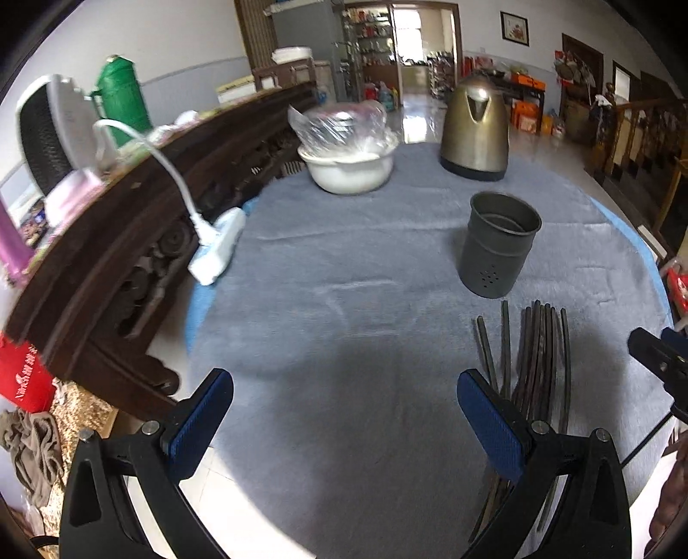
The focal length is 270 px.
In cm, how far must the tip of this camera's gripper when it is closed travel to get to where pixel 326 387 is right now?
11.9

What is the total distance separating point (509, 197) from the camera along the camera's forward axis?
0.777 ft

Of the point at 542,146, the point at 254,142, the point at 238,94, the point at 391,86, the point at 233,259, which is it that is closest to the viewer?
the point at 233,259

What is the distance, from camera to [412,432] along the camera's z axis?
0.199m

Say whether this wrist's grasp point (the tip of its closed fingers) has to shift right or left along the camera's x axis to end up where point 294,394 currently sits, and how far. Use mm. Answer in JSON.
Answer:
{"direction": "left", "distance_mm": 46}

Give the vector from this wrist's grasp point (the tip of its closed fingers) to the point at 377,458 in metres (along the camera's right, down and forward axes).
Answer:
(0.029, 0.101, 0.058)

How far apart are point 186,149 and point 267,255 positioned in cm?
22.7

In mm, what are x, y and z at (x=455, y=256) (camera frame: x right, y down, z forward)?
(147, -51, 321)

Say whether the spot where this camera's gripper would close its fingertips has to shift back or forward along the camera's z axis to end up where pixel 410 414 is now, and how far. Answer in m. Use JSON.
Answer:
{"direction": "forward", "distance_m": 0.079}

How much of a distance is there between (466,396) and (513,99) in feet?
14.789

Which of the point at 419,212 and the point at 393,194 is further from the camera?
the point at 393,194

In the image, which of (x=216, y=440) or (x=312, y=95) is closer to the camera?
(x=216, y=440)

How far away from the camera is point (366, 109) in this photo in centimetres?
35.6

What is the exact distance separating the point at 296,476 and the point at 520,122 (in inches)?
168.99

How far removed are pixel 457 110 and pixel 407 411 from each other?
1.672ft

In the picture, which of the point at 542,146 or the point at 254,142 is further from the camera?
the point at 542,146

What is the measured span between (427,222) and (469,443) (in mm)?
305

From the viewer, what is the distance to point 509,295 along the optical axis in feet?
0.890

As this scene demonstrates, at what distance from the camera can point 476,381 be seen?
0.304ft

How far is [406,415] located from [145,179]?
0.420 meters

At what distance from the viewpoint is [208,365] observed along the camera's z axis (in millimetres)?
262

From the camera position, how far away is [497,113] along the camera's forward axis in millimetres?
345

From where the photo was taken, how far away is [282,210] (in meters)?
0.444

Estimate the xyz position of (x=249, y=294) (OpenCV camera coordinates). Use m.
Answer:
(-0.121, -0.001, 0.325)

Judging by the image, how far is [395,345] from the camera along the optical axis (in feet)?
0.837

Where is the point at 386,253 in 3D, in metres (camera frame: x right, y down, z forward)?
(0.057, -0.055, 0.341)

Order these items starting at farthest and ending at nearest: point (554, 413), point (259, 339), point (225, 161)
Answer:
point (225, 161), point (259, 339), point (554, 413)
